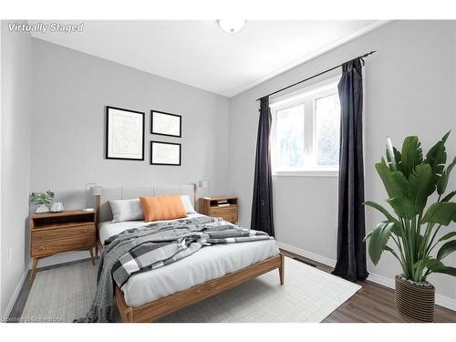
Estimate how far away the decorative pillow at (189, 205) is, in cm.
341.4
